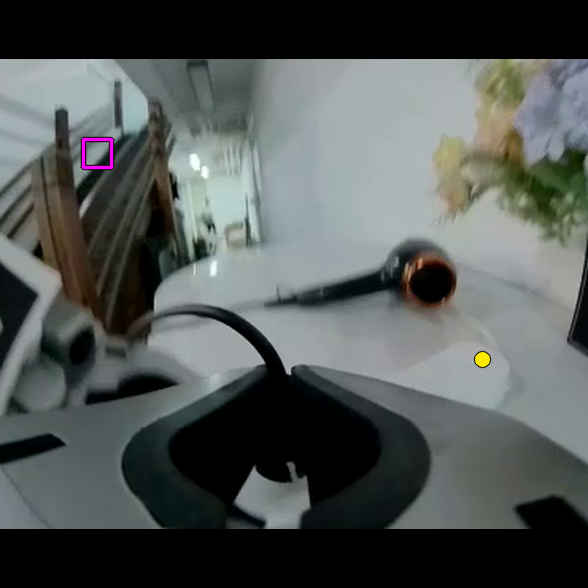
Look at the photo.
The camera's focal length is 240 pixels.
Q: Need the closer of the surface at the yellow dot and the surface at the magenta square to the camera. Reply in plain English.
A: Of the surface at the yellow dot and the surface at the magenta square, the lower depth value goes to the surface at the yellow dot.
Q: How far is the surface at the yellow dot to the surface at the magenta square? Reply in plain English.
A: Taking depth into account, the surface at the yellow dot and the surface at the magenta square are 506.6 cm apart.
